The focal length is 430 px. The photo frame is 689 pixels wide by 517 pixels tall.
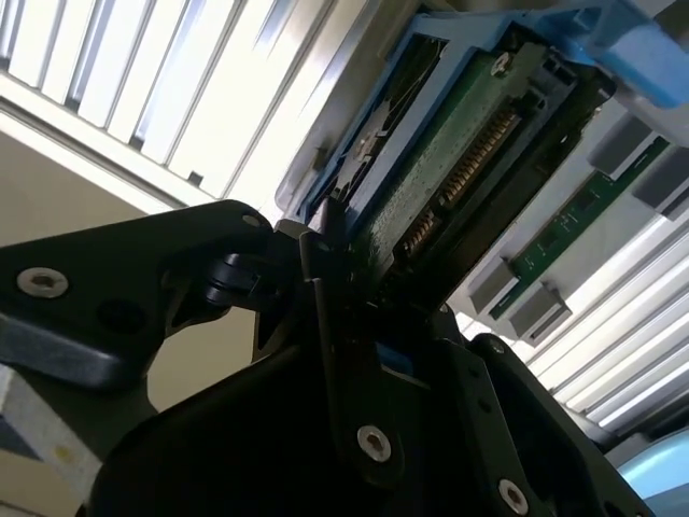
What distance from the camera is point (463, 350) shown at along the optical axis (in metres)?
0.10

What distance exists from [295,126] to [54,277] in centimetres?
20.5

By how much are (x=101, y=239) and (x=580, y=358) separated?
0.34 metres

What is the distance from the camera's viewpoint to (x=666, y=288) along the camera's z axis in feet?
0.95

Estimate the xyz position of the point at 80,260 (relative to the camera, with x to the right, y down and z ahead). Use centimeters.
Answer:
(-4.7, 0.1, 7.5)

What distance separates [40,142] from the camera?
10.76 inches

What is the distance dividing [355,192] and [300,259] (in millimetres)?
50

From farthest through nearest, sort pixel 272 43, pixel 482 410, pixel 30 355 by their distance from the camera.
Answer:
pixel 272 43, pixel 482 410, pixel 30 355

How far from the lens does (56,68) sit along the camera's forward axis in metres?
0.25

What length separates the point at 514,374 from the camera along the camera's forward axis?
10.5cm

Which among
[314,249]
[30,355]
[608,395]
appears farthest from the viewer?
[608,395]

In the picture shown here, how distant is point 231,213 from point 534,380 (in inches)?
3.47

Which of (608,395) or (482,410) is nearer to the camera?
(482,410)

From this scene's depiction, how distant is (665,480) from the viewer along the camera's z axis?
1.073 ft

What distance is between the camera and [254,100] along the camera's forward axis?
0.25 meters

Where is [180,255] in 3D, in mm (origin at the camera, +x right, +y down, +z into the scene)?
(-34, 0, 89)

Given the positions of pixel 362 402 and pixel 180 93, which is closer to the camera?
pixel 362 402

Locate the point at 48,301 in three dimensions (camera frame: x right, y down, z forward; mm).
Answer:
(-45, 7, 65)

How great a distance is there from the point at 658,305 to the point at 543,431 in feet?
0.89

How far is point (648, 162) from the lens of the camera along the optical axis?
8.46 inches

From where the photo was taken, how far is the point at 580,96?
3.57 inches

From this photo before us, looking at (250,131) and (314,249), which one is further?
(250,131)

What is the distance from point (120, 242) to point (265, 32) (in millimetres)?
191
